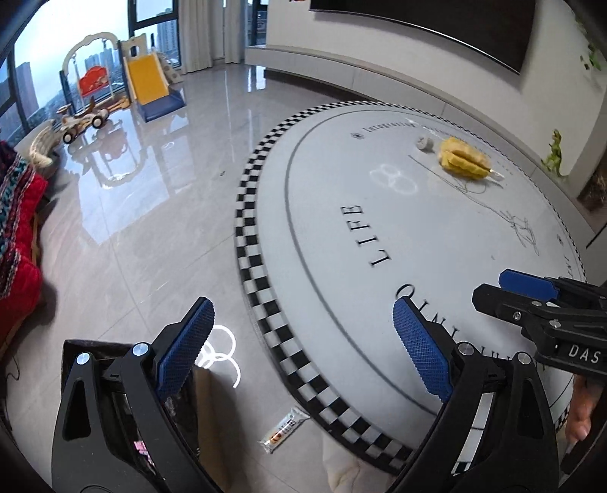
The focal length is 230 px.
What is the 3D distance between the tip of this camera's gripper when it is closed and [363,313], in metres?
0.07

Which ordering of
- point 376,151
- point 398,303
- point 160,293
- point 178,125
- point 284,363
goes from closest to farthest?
1. point 398,303
2. point 284,363
3. point 376,151
4. point 160,293
5. point 178,125

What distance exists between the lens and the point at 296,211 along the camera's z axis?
0.797 ft

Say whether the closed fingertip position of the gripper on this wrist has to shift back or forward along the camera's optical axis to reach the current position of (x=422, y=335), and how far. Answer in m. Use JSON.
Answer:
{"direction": "back", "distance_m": 0.051}

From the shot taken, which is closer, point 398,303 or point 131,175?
point 398,303

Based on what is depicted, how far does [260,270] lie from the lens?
7.75 inches

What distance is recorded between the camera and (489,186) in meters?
0.34

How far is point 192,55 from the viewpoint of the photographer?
2.07m

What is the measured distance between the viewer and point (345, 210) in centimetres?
25.1

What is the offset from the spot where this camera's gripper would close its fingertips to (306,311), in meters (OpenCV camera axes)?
(0.002, 0.019, 0.048)

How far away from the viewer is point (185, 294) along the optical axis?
1.920 feet

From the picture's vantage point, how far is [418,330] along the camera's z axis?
0.272ft

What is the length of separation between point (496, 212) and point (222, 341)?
0.65 m

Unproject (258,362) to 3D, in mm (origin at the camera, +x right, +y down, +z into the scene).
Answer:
(-111, 288, 503)

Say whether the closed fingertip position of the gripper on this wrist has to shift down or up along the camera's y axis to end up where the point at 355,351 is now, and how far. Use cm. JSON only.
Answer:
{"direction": "down", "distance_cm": 4.7}

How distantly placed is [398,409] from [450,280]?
139 millimetres

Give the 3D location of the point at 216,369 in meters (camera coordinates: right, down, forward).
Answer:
(-0.215, 0.307, 0.478)

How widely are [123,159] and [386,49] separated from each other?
186.5cm

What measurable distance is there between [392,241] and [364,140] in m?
0.21

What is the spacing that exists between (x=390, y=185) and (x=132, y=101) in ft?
9.09

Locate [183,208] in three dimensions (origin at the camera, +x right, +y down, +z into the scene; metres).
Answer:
(-0.448, -0.127, 0.778)

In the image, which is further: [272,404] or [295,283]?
[272,404]

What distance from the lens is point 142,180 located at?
868 mm

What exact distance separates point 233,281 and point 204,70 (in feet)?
10.48

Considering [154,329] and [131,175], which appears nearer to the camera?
[154,329]

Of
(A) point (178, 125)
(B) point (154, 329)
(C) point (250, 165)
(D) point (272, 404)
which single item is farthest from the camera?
(A) point (178, 125)

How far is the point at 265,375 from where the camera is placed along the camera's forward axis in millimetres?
487
